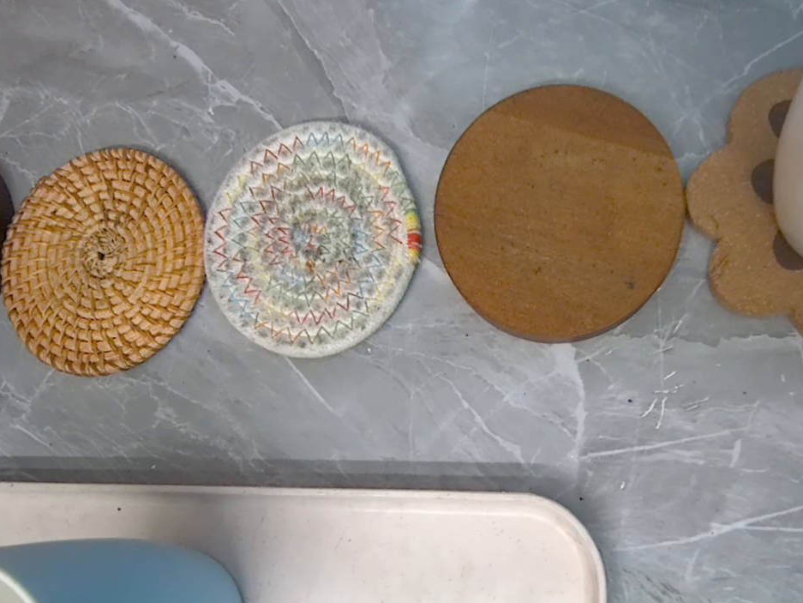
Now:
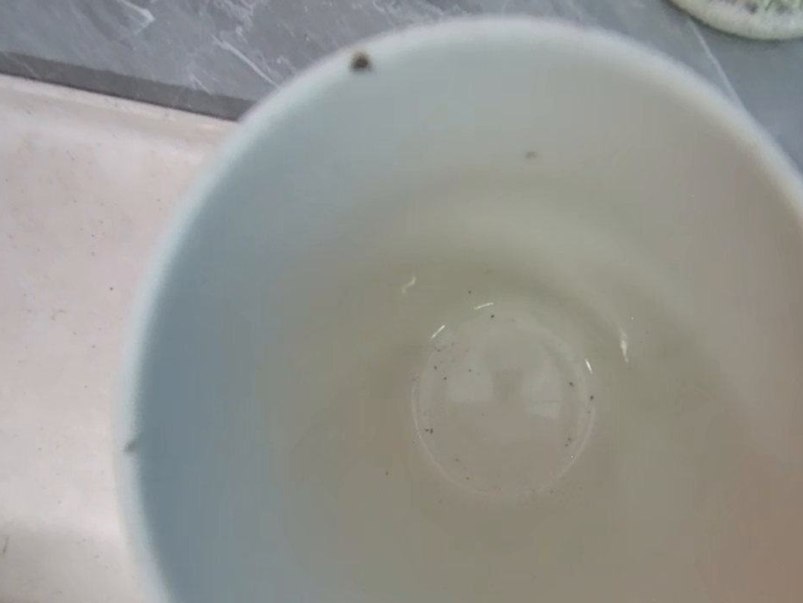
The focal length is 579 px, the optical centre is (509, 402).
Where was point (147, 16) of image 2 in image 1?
out of view
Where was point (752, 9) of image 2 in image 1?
[302, 345]
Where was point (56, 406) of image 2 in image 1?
out of view
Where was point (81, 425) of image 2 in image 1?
out of view
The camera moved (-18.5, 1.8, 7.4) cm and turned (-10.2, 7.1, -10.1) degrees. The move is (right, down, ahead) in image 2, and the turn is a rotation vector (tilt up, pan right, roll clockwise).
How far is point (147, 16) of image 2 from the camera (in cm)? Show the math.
Match in image 1: out of view, so can't triangulate
Depth by eye ≈ 17.1 cm
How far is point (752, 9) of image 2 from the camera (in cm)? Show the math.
Match in image 1: (302, 345)
Lens distortion: small, but non-square pixels can throw off triangulation
Depth by eye ≈ 16.6 cm
